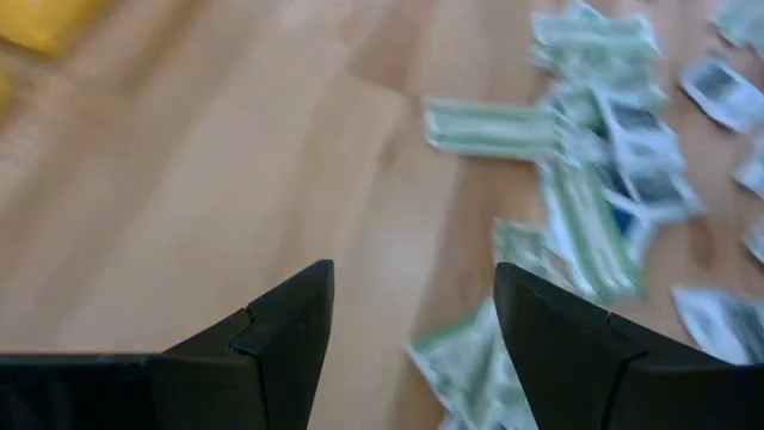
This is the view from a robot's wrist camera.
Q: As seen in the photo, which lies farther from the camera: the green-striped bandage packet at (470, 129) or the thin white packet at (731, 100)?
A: The thin white packet
